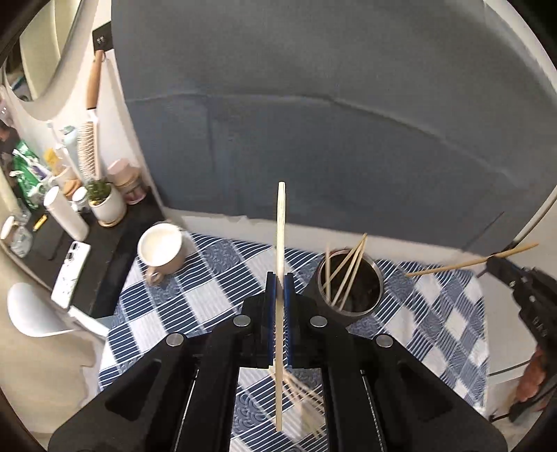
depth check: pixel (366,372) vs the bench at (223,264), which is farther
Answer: It's the bench at (223,264).
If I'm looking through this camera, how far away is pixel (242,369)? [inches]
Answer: It's 12.6 in away.
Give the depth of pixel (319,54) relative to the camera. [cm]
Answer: 21.6 cm or so.
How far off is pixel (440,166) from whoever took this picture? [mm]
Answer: Maybe 311 mm.
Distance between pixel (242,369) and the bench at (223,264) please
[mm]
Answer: It comes to 223 mm.
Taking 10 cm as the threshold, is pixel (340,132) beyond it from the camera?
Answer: Yes
